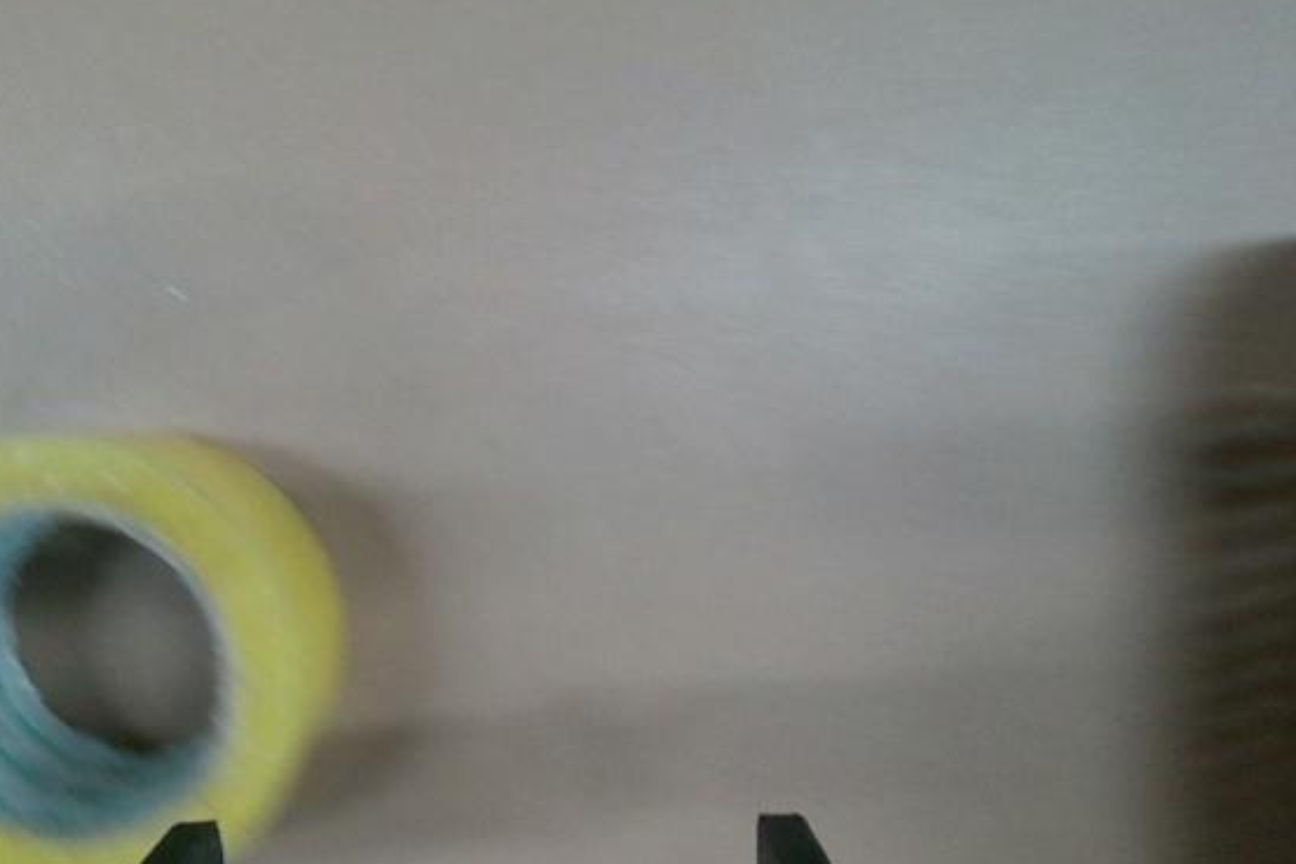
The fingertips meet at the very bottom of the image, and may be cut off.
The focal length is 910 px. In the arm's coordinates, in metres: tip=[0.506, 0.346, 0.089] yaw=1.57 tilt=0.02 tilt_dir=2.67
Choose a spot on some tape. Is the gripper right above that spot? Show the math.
Tape: pixel (17, 804)
Where the gripper would land: (506, 688)
Error right in the picture: about -0.118 m
Error up in the picture: about -0.017 m
Picture right, in the arm's axes = (cos(yaw), sin(yaw)) = (cos(1.57), sin(1.57)) = (0.001, 1.000)
Picture up, in the arm's axes = (-sin(yaw), cos(yaw)) = (-1.000, 0.001)
Move = error right * picture right + error up * picture up = -0.118 * (0.001, 1.000) + (-0.017) * (-1.000, 0.001) = (0.017, -0.118) m
New position = tip + move = (0.506, 0.346) + (0.017, -0.118) = (0.523, 0.228) m
Distance to move = sqrt(0.017^2 + (-0.118)^2) = 0.119 m
Lined up (within 0.02 m)? 0.119 >= 0.02, so no
